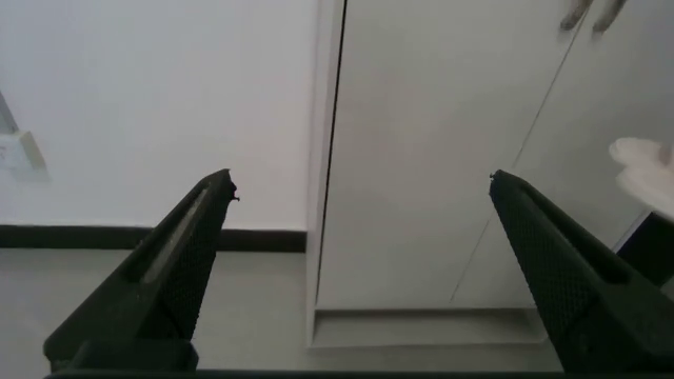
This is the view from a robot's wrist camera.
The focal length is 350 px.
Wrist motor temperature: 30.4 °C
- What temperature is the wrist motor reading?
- The wrist motor is reading 30.4 °C.
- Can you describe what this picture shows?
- A dim room with a tall pale cabinet beside a white wall, seen between the two dark fingers of a gripper, with a pale rounded object at the right edge.
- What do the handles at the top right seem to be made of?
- Probably metal
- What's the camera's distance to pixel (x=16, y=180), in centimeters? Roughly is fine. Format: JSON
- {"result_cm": 64}
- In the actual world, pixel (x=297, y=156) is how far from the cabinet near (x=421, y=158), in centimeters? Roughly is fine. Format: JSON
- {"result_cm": 32}
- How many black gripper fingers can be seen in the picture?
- There are two black gripper fingers.
